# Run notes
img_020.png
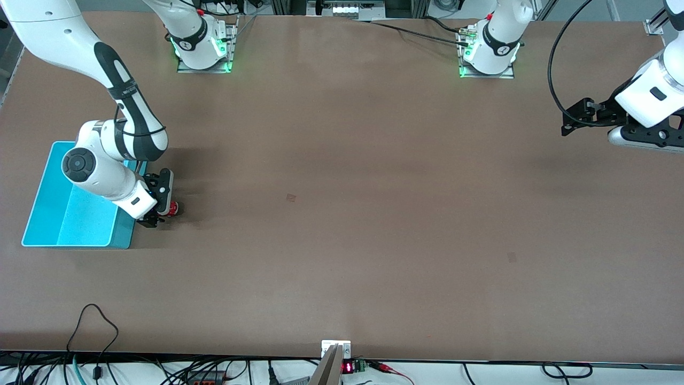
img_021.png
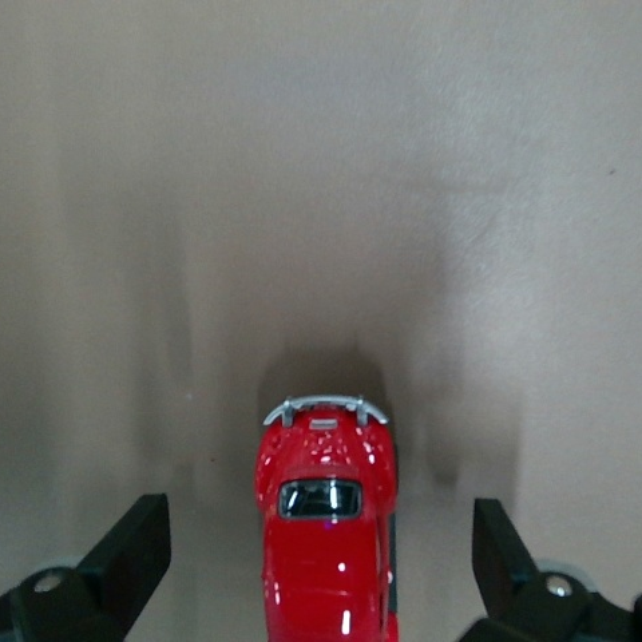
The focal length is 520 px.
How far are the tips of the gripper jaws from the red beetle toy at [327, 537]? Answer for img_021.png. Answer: 2.2 centimetres
